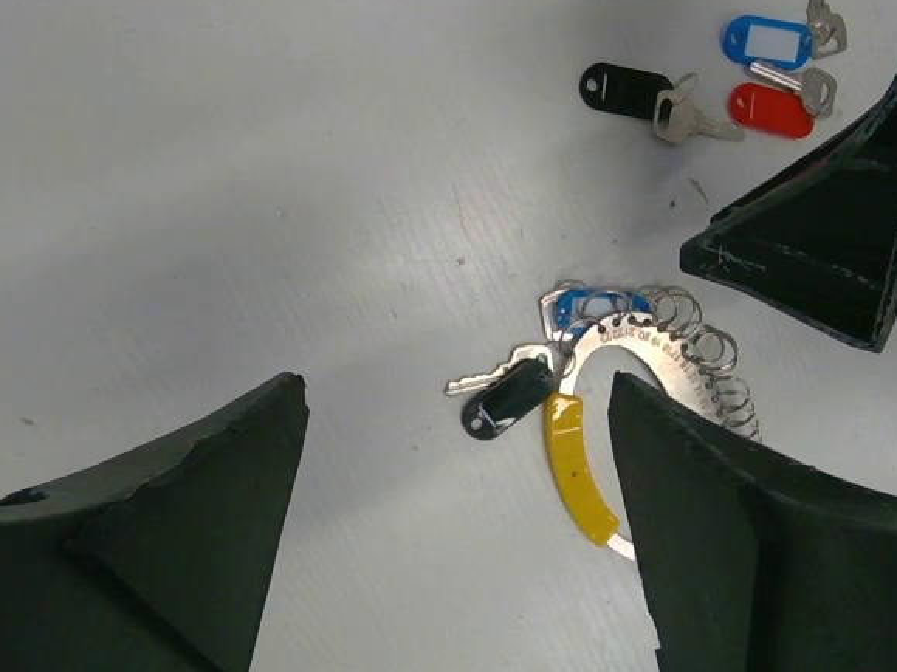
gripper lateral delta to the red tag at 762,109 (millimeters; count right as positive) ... +150
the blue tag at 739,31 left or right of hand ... right
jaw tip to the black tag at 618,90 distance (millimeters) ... 200
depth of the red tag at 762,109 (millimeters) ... 303
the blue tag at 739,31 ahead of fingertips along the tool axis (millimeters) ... 216
